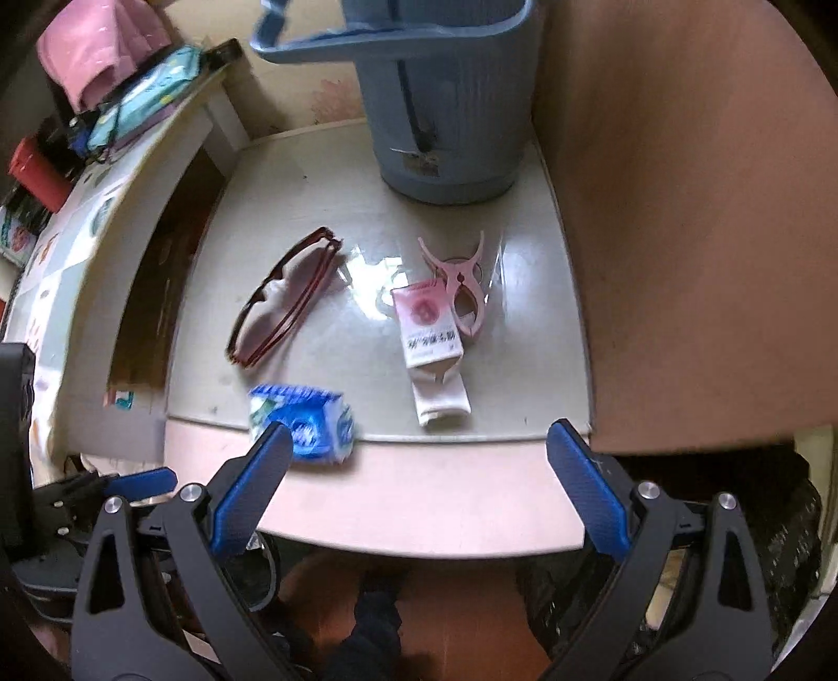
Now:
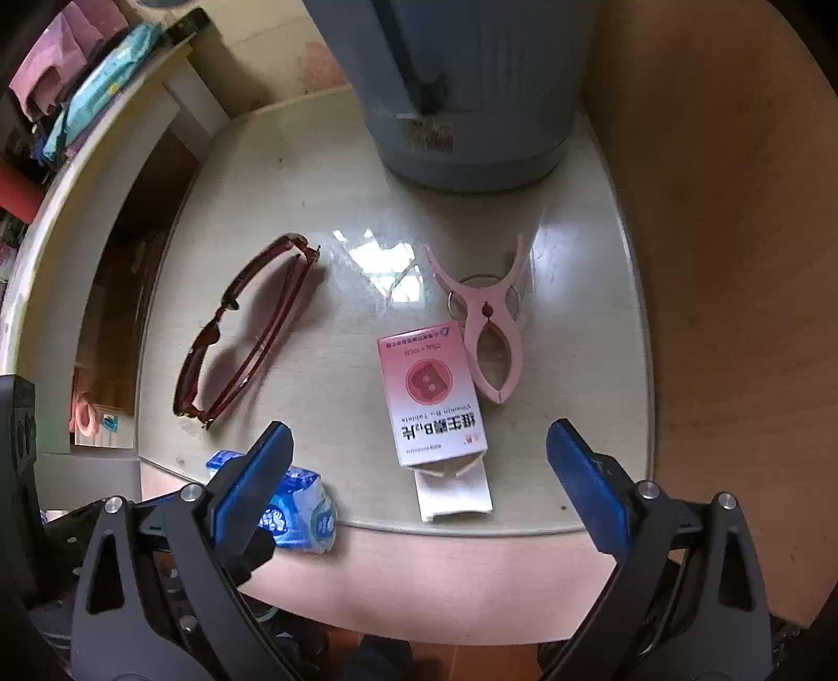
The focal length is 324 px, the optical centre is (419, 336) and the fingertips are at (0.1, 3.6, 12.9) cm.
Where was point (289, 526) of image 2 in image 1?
[317, 437]
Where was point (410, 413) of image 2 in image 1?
[413, 332]
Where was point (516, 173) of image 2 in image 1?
[481, 190]
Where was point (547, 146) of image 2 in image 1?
[505, 170]
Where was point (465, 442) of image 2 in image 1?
[449, 349]
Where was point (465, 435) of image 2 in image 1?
[449, 344]
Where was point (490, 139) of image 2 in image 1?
[463, 167]
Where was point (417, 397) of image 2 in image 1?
[418, 321]
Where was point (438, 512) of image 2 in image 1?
[430, 411]
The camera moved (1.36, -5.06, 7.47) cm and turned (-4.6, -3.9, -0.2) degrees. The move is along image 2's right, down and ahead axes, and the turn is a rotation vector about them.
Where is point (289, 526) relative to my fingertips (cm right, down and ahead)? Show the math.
Match in image 1: (317, 437)
Lens distortion: too large to triangulate
Depth ≈ 14.0 cm
Right of the camera ≈ -6.9 cm
Down from the camera ≈ 10.1 cm
From the fingertips = (right, down, depth) - fingertips = (-6.9, 10.1, 14.0) - (0.1, 3.6, 12.9) = (-7.0, 6.5, 1.1) cm
Between the fingers? no
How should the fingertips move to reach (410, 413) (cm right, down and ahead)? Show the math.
Match in image 1: (413, 332)
Lens distortion: small
Without the rotation = (413, 332) rotated by (4.6, 3.9, 0.2) degrees = (435, 306)
Shift in y = 306 - 413 = -107 px
Pixels from centre = 306 - 336 = -30 px
Depth = (focal length * move down - pixels from centre * move ahead) / shift = (324 * (-5.06) - (-30) * 7.47) / (-107) = (-1639.44 - (-224.1)) / (-107) = -1415.34 / (-107) = 13.2 cm
Right of the camera = (x - centre x) * depth / focal length = (410 - 419) * 13.2 / 324 = -0.4 cm
Down from the camera = (y - centre y) * depth / focal length = (413 - 336) * 13.2 / 324 = 3.1 cm
From the fingertips = (right, down, depth) - fingertips = (-0.4, 3.1, 13.2) - (0.1, 3.6, 12.9) = (-0.5, -0.5, 0.3) cm
Between the fingers? yes
